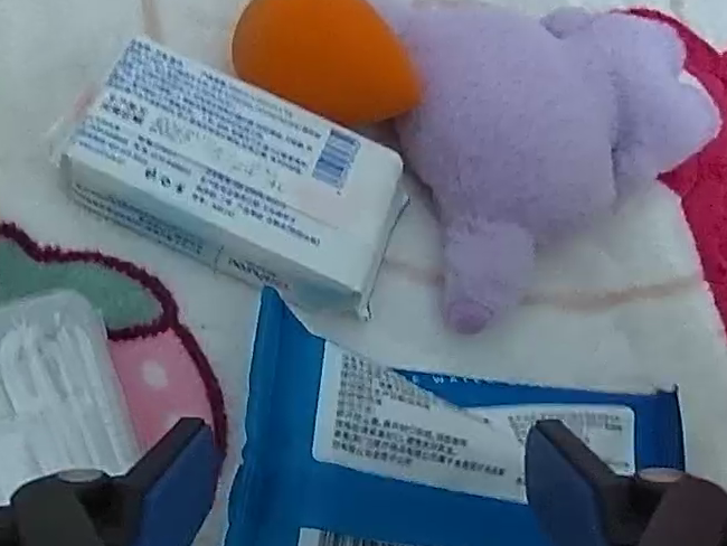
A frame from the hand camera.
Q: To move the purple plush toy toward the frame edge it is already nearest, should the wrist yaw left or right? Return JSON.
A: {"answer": "left"}
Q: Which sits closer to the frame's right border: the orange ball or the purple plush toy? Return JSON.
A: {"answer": "the purple plush toy"}
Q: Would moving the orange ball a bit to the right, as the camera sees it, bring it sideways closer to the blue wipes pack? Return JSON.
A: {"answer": "yes"}
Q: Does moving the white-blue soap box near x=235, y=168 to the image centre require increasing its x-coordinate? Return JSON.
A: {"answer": "yes"}
